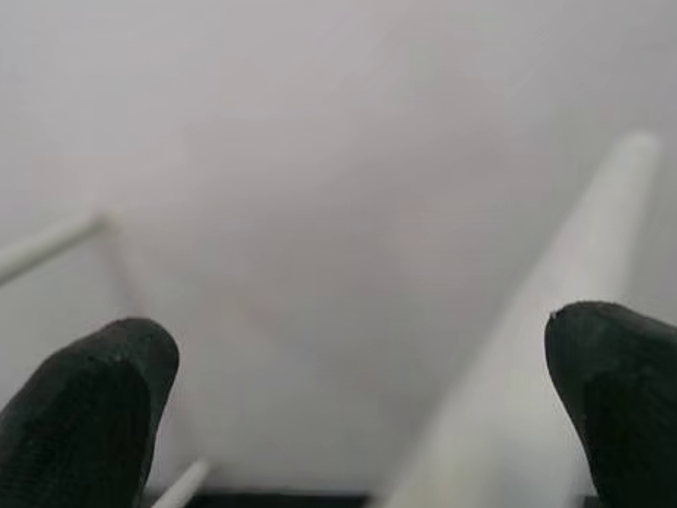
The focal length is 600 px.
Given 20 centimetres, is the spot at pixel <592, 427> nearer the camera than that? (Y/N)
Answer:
Y
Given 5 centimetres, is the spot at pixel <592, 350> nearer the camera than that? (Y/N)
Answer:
N
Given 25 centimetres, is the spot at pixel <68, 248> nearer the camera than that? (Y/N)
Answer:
N
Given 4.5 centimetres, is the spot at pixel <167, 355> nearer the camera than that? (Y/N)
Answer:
N
